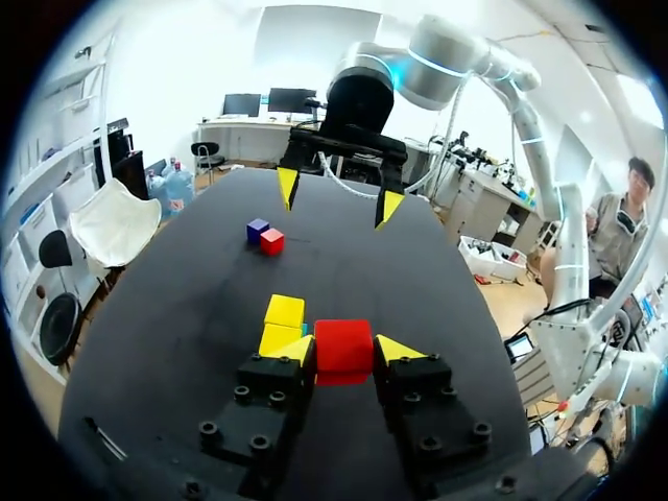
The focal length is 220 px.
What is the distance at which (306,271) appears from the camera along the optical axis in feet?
1.148

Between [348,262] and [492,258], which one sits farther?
[492,258]

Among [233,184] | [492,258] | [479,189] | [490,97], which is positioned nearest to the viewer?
[233,184]

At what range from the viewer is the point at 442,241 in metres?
0.518

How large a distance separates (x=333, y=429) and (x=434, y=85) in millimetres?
471

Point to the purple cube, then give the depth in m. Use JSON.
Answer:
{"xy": [258, 230], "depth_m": 0.361}

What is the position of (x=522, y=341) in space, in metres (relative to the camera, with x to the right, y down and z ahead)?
(0.914, 0.445, 0.783)

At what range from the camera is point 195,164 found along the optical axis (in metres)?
2.225

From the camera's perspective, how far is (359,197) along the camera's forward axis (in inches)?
24.25

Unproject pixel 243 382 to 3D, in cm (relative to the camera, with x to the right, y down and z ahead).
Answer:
(-3.7, 4.7, 6.5)

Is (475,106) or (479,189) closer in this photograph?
(479,189)

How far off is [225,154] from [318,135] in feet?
11.724

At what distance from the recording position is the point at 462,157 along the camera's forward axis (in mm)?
1820

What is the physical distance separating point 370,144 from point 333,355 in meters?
0.215

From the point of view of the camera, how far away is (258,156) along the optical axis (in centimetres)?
296.9

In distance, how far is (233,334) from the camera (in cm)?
23.6

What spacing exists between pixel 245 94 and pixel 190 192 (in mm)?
1802

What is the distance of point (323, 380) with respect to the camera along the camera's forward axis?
4.39 inches

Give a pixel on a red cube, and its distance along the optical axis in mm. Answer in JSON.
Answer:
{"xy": [343, 348], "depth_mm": 106}
